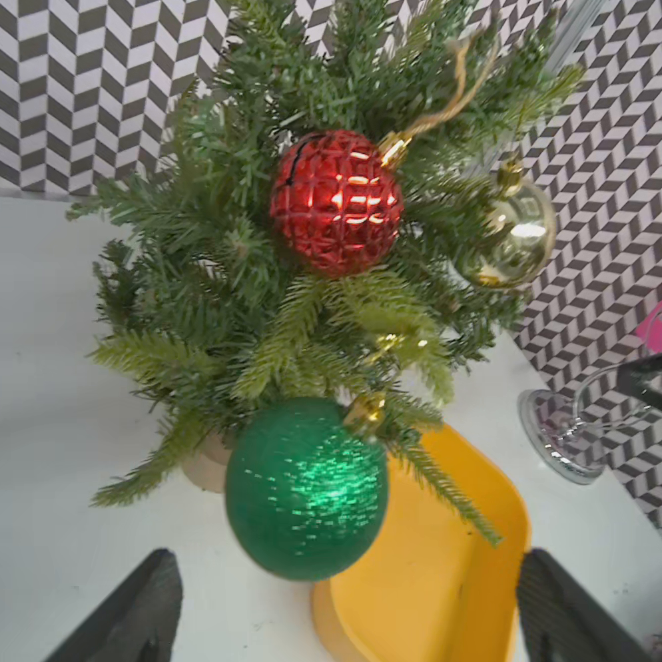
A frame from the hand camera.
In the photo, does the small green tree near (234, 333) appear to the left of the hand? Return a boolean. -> True
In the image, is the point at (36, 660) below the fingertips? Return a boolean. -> True.
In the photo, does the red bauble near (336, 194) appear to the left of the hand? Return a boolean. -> False
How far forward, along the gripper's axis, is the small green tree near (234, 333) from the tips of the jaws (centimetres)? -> 13.4 centimetres.
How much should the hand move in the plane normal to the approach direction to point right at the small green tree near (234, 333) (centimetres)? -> Left by 3.9 centimetres and down by 3.0 centimetres.
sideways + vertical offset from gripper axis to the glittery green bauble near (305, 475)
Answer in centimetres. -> Left by 0.2 centimetres and down by 3.0 centimetres.
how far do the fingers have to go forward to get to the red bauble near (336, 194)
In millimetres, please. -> 116 millimetres.
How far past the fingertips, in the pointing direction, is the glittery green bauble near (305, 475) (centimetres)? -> 4.8 centimetres.
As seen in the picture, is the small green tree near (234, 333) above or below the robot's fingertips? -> Above.
